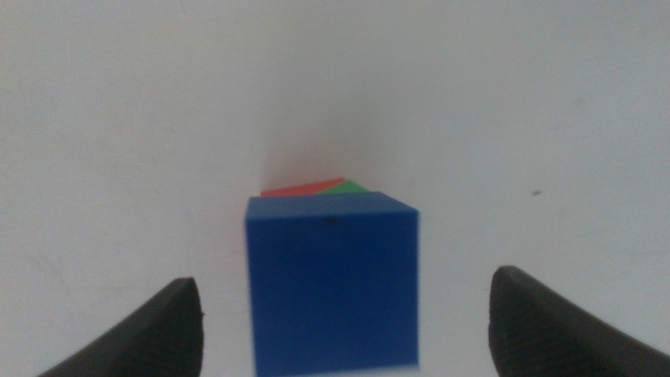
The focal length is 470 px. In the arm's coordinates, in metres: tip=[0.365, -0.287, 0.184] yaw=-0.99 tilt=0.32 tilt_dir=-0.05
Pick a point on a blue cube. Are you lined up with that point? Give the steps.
Blue cube: pixel (333, 242)
Spot straight below the gripper: (327, 274)
Gap right in the image: about 0.002 m
Gap up in the image: about 0.011 m
Image right, in the arm's axes = (cos(yaw), sin(yaw)) = (cos(-0.99), sin(-0.99)) = (0.549, -0.836)
Image up, in the arm's axes = (-sin(yaw), cos(yaw)) = (0.836, 0.549)
Move = gap right * image right + gap up * image up = 0.002 * (0.549, -0.836) + 0.011 * (0.836, 0.549) = (0.010, 0.004) m
Goal = tip + move = (0.365, -0.287) + (0.010, 0.004) = (0.375, -0.283) m
Distance to move = sqrt(0.010^2 + 0.004^2) = 0.011 m
Lined up (within 0.02 m)? 0.011 < 0.02, so yes
